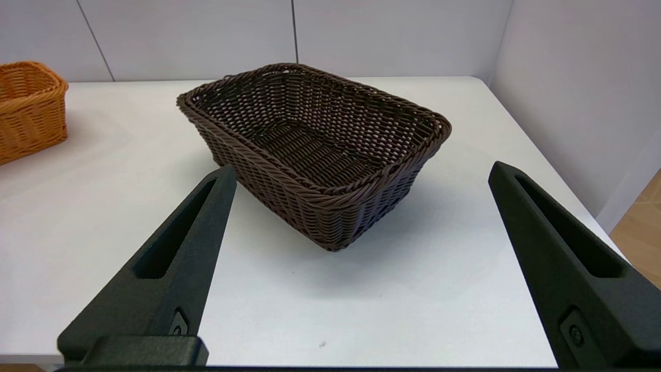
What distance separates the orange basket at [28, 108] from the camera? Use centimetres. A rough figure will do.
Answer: 53 centimetres
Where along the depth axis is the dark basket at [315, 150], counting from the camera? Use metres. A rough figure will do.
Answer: 0.54 metres
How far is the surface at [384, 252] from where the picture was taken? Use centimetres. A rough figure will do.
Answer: 40 centimetres
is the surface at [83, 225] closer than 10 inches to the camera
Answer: no
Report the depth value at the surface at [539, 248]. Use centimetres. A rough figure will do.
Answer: 9 centimetres
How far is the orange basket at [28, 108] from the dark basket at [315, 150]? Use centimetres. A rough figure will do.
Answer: 49 centimetres
